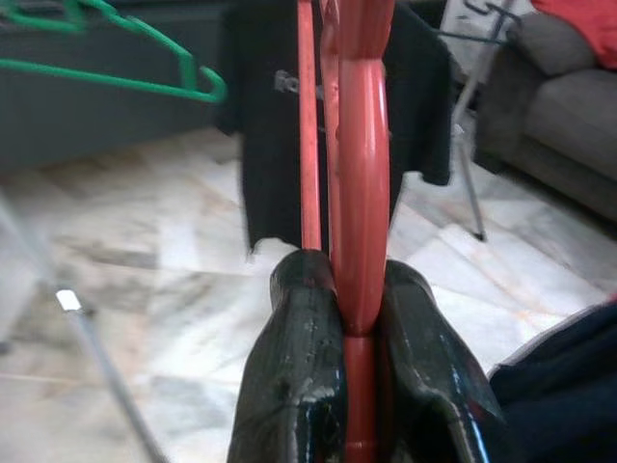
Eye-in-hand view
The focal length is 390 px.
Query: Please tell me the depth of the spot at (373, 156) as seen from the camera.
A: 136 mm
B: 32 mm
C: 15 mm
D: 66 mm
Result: D
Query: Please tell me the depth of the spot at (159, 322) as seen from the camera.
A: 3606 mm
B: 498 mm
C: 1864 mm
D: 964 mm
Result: D
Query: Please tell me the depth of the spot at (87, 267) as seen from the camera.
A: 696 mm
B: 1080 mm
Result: B
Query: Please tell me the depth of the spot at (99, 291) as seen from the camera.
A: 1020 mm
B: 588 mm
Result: A
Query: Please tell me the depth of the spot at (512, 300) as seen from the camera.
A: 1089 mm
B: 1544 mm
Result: A
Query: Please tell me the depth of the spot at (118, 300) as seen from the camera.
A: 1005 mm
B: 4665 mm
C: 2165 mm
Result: A
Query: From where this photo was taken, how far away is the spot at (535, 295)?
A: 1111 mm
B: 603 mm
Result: A
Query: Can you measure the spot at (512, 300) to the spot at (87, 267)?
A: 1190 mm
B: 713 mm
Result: A
